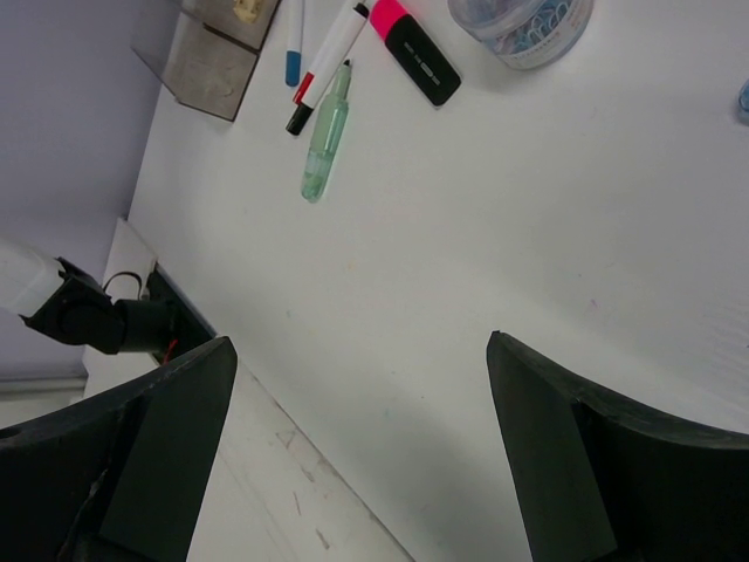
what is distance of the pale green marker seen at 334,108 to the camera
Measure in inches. 14.7 inches.
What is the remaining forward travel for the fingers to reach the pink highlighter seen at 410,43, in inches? 9.8 inches.
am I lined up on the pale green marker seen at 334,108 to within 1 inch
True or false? False.
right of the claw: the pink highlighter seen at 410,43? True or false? True.
